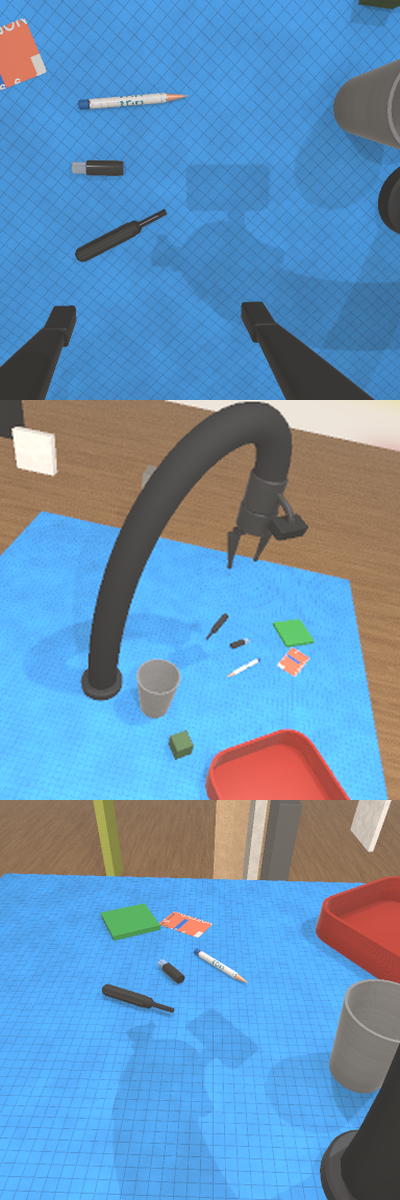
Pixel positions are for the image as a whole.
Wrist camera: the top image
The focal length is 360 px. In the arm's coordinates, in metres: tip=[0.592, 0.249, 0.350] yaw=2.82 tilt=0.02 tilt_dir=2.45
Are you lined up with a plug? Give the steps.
Plug: at (98, 168)
Where the gripper would land: (144, 184)
Error right in the image ≈ -0.049 m
Error up in the image ≈ 0.020 m
Image right, in the arm's axes = (cos(yaw), sin(yaw)) = (cos(2.82), sin(2.82)) = (-0.949, 0.316)
Image up, in the arm's axes = (-sin(yaw), cos(yaw)) = (-0.316, -0.949)
Move = error right · image right + error up · image up = -0.049 · (-0.949, 0.316) + 0.020 · (-0.316, -0.949) = (0.040, -0.034) m
Target = tip + move = (0.592, 0.249) + (0.040, -0.034) = (0.632, 0.215) m
Length of the move = √(0.040² + (-0.034)²) = 0.052 m
Lined up (within 0.02 m)? 0.052 ≥ 0.02, so no
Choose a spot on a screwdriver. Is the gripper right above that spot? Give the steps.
Screwdriver: at (115, 237)
Where the gripper would land: (144, 184)
Error right in the image ≈ -0.034 m
Error up in the image ≈ -0.057 m
Image right, in the arm's axes = (cos(yaw), sin(yaw)) = (cos(2.82), sin(2.82)) = (-0.949, 0.316)
Image up, in the arm's axes = (-sin(yaw), cos(yaw)) = (-0.316, -0.949)
Move = error right · image right + error up · image up = -0.034 · (-0.949, 0.316) + (-0.057) · (-0.316, -0.949) = (0.050, 0.043) m
Target = tip + move = (0.592, 0.249) + (0.050, 0.043) = (0.642, 0.292) m
Length of the move = √(0.050² + 0.043²) = 0.066 m
Lined up (within 0.02 m)? 0.066 ≥ 0.02, so no
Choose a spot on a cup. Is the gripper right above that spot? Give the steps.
Cup: at (373, 104)
Where the gripper would land: (144, 184)
Error right in the image ≈ 0.193 m
Error up in the image ≈ 0.081 m
Image right, in the arm's axes = (cos(yaw), sin(yaw)) = (cos(2.82), sin(2.82)) = (-0.949, 0.316)
Image up, in the arm's axes = (-sin(yaw), cos(yaw)) = (-0.316, -0.949)
Move = error right · image right + error up · image up = 0.193 · (-0.949, 0.316) + 0.081 · (-0.316, -0.949) = (-0.209, -0.016) m
Target = tip + move = (0.592, 0.249) + (-0.209, -0.016) = (0.383, 0.233) m
Length of the move = √((-0.209)² + (-0.016)²) = 0.210 m
Lined up (within 0.02 m)? 0.210 ≥ 0.02, so no
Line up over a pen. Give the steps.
Pen: at (128, 100)
Where the gripper would land: (144, 184)
Error right in the image ≈ -0.016 m
Error up in the image ≈ 0.089 m
Image right, in the arm's axes = (cos(yaw), sin(yaw)) = (cos(2.82), sin(2.82)) = (-0.949, 0.316)
Image up, in the arm's axes = (-sin(yaw), cos(yaw)) = (-0.316, -0.949)
Move = error right · image right + error up · image up = -0.016 · (-0.949, 0.316) + 0.089 · (-0.316, -0.949) = (-0.013, -0.090) m
Target = tip + move = (0.592, 0.249) + (-0.013, -0.090) = (0.579, 0.159) m
Length of the move = √((-0.013)² + (-0.090)²) = 0.091 m
Lined up before moving (within 0.02 m)? 0.091 ≥ 0.02, so no
